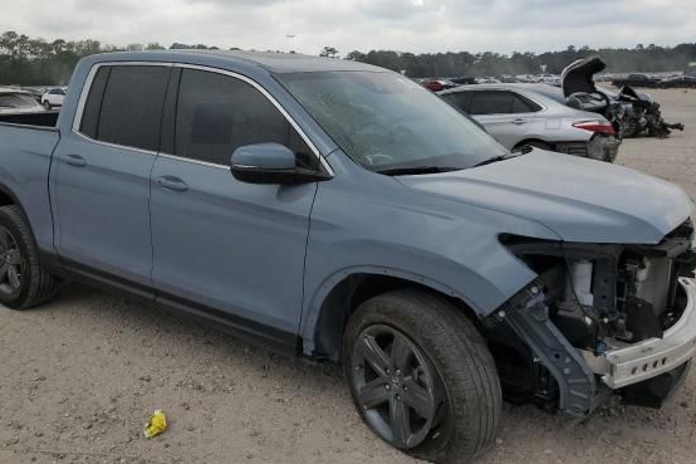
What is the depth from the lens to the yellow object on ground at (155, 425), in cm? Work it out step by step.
Opposite edges: (155, 410), (155, 437)
Physical span parallel to the image plane ≈ 13.5 cm
Span in pixels = 437 − 410 = 27 px
Focal length ≈ 670 px
Depth = focal length × physical span ÷ span in pixels = 670 × 13.5 ÷ 27 = 335.0 cm
